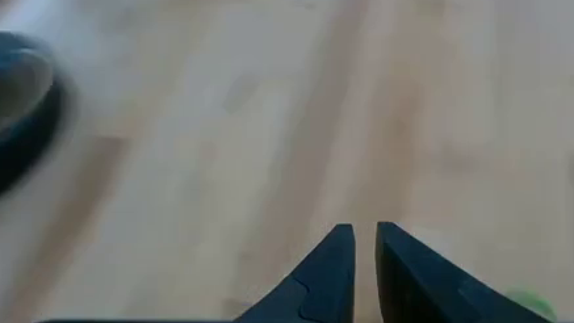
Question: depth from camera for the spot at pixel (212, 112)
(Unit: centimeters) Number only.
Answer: 29.7

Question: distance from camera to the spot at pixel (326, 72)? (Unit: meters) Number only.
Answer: 0.301

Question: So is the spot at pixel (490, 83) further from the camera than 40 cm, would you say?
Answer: No

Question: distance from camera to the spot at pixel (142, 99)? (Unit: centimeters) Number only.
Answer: 31.6

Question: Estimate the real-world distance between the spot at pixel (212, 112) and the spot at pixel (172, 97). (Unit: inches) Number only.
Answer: 1.4

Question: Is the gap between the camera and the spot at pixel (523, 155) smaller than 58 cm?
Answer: Yes

